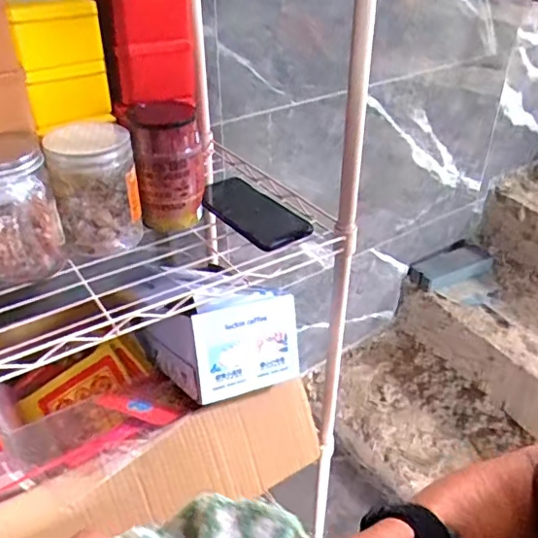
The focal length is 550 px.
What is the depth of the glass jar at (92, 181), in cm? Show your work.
Edges: (81, 121), (108, 255)
Actual size ≈ 15.0 cm
Apparent size = sqrt((108 - 81)^2 + (255 - 121)^2) = 137 px
Depth = focal length * actual size / apparent size = 550 * 15.0 / 137 = 60.2 cm
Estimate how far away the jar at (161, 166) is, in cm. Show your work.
Edges: (159, 101), (180, 231)
Actual size ≈ 15.1 cm
Apparent size = sqrt((180 - 159)^2 + (231 - 101)^2) = 132 px
Depth = focal length * actual size / apparent size = 550 * 15.1 / 132 = 62.9 cm
